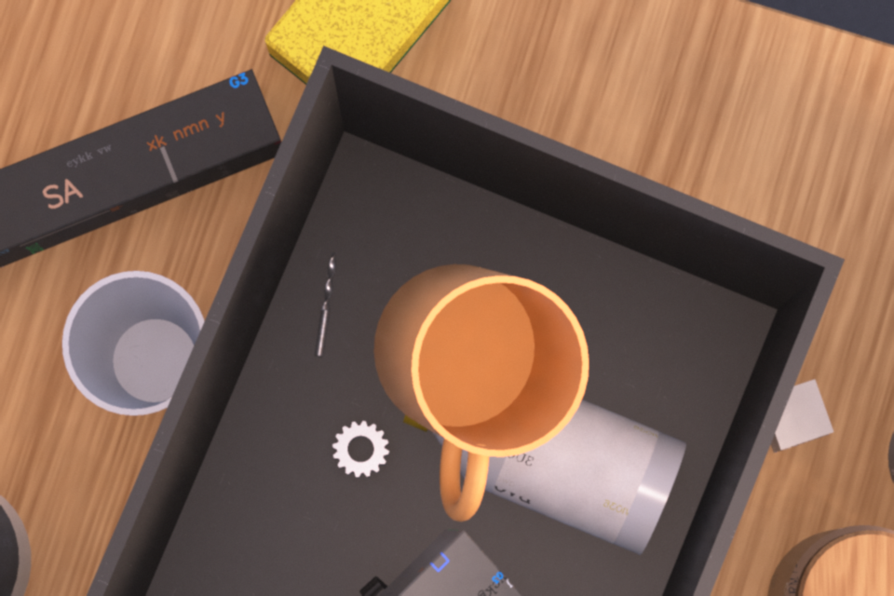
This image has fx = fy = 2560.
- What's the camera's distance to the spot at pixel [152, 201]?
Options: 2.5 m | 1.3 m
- 1.3 m
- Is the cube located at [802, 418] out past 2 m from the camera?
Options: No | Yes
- No
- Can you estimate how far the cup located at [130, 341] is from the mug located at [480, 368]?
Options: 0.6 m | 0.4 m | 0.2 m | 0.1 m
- 0.2 m
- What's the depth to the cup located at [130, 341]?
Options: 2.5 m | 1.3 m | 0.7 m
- 1.3 m
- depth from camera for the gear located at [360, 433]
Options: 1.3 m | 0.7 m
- 1.3 m
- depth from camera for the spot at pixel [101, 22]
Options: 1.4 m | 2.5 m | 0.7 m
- 1.4 m
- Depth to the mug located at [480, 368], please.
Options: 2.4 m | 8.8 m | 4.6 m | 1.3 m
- 1.3 m
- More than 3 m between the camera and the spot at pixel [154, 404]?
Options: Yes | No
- No
